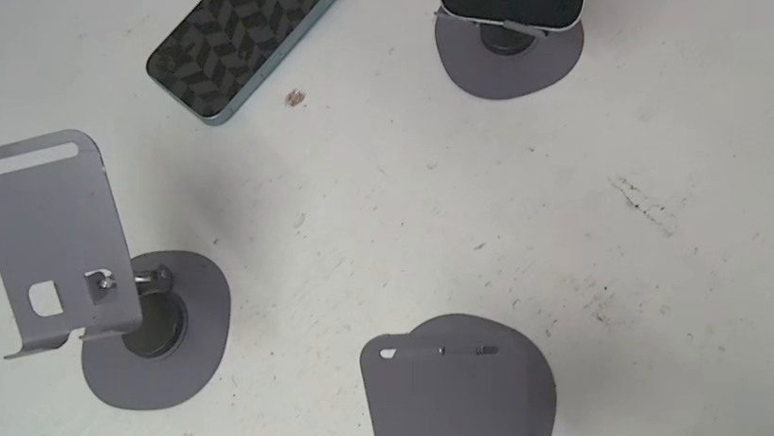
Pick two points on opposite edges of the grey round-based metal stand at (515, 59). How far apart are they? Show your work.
Physical span ≈ 7.7 cm
Edges: (439, 53), (575, 64)
Apparent span = sqrt((575 - 439)^2 + (64 - 53)^2) = 136 px
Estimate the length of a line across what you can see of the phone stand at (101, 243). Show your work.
Physical span ≈ 13.9 cm
Edges: (75, 130), (140, 409)
Apparent span = sqrt((140 - 75)^2 + (409 - 130)^2) = 286 px
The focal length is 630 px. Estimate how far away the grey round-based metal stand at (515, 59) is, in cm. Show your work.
Distance from the camera = focal length * physical span / apparent span = 630 * 7.7 / 136 = 35.7 cm
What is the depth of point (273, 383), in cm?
32.0
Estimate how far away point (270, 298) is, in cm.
33.6
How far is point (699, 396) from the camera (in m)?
0.287
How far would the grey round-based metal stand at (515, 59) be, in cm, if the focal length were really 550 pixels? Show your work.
Distance from the camera = focal length * physical span / apparent span = 550 * 7.7 / 136 = 31.1 cm
